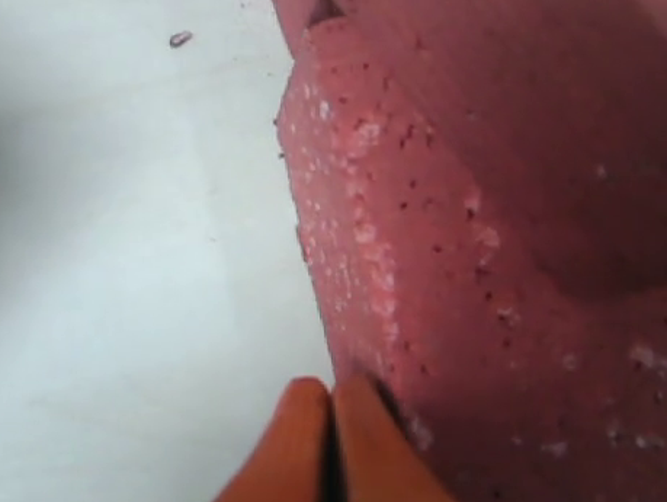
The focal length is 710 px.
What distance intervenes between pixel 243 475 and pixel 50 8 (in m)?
0.115

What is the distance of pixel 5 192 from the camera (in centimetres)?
14.5

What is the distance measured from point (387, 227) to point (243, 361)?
0.058 m

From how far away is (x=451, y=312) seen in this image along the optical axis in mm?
104

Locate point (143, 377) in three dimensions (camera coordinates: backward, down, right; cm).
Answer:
(-14.4, 2.6, -3.8)

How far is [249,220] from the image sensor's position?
154mm

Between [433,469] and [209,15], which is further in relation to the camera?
[209,15]

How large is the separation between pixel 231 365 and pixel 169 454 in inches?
0.83

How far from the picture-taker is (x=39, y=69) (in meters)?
0.151

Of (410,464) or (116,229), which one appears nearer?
(410,464)

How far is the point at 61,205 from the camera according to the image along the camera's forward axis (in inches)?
5.81

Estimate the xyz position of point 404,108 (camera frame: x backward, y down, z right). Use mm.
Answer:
(-107, -21, 11)

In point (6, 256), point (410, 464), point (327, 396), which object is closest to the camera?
point (410, 464)

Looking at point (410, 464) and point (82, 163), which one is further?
point (82, 163)

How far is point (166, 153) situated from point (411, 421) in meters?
0.082

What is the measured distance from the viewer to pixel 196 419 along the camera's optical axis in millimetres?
145

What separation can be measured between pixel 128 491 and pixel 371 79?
9.2cm

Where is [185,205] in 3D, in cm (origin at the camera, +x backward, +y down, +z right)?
(-15.2, -1.0, -3.2)

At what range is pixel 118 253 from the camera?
0.484 feet

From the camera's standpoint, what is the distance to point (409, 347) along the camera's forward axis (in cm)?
10.4

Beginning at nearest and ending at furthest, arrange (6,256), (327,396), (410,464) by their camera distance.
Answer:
(410,464) < (327,396) < (6,256)

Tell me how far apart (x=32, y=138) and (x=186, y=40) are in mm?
40

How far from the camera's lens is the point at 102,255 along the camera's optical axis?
0.483ft
